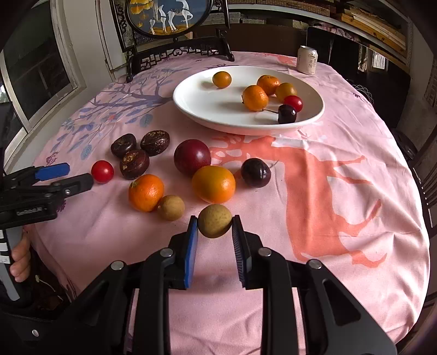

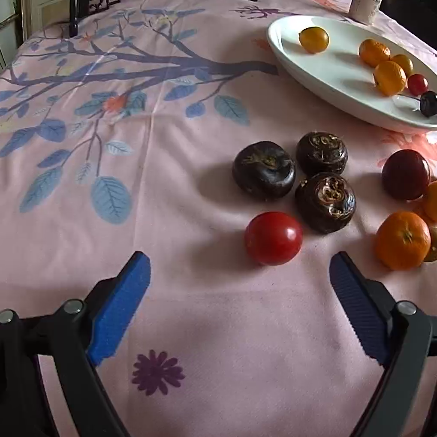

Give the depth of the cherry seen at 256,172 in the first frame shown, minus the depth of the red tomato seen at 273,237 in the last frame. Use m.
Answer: 0.022m
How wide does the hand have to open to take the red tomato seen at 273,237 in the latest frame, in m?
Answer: 0.032m
